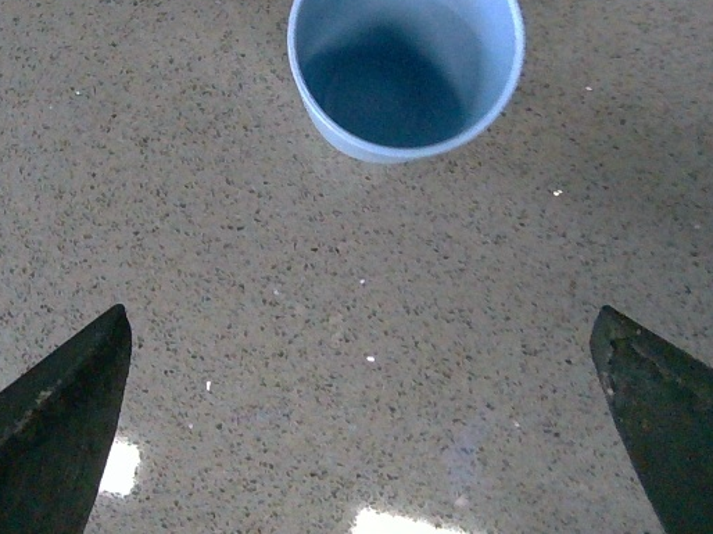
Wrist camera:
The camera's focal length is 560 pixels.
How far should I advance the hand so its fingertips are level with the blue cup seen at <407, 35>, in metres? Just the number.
0.186

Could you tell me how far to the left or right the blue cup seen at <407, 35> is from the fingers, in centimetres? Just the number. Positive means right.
4.0

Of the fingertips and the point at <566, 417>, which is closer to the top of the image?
the fingertips

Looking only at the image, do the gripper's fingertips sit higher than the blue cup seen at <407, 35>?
no

